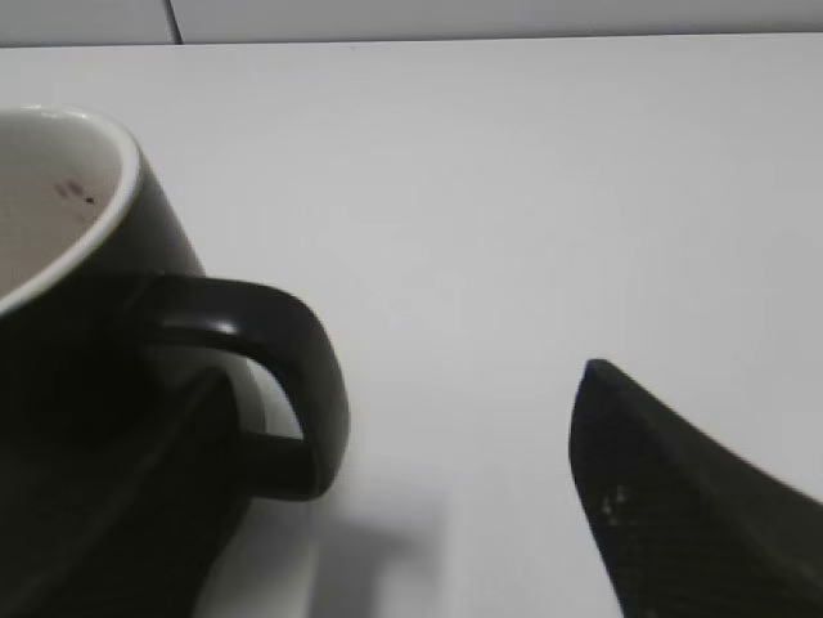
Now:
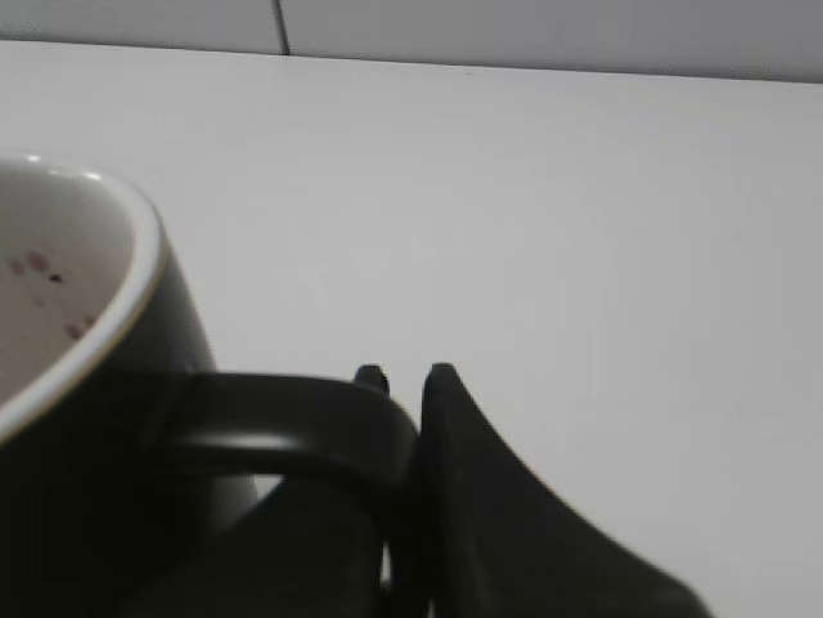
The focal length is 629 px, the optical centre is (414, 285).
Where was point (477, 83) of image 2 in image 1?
[360, 55]
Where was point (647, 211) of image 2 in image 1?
[510, 144]
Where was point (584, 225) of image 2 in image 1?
[462, 160]
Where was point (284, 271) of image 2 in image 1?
[217, 221]
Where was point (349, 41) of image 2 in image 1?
[237, 27]
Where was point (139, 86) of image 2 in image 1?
[40, 83]
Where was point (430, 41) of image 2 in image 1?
[312, 23]
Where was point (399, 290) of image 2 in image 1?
[319, 224]
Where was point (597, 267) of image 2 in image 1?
[476, 189]
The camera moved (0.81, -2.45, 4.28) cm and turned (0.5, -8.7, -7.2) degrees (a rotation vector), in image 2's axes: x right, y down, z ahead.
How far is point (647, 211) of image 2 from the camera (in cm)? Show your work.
In image 1: (510, 144)
Lens distortion: small
With the camera's turn undone = (510, 144) rotated by (-0.5, 8.7, 7.2) degrees = (628, 164)
Parallax in y = 164 − 211 = -47 px
Pixels from centre = 164 − 285 = -121 px
Depth = (focal length × move down − pixels from centre × move ahead) / parallax = (629 × (-2.45) − (-121) × 4.28) / (-47) = (-1541.05 − (-517.88)) / (-47) = -1023.17 / (-47) = 21.8 cm
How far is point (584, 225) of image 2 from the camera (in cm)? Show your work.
In image 1: (462, 160)
Lens distortion: small
With the camera's turn undone = (462, 160) rotated by (-0.5, 8.7, 7.2) degrees = (575, 176)
Parallax in y = 176 − 225 = -49 px
Pixels from centre = 176 − 285 = -109 px
Depth = (focal length × move down − pixels from centre × move ahead) / parallax = (629 × (-2.45) − (-109) × 4.28) / (-49) = (-1541.05 − (-466.52)) / (-49) = -1074.53 / (-49) = 21.9 cm
